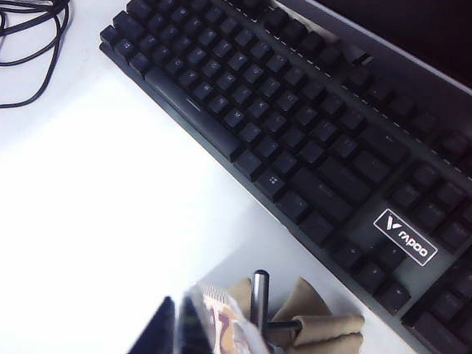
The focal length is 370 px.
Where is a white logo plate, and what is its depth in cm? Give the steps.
Position in the image: (406, 236)
Endpoints: (398, 246), (413, 228)
Size in the image = √((413 − 398)² + (246 − 228)²) = 23 px
Real size ≈ 1.6 cm
Depth = focal length × real size / size in the image = 370 × 1.6 / 23 = 25.7 cm
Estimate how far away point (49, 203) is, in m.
0.365
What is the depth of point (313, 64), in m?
0.306
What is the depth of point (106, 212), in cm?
35.1
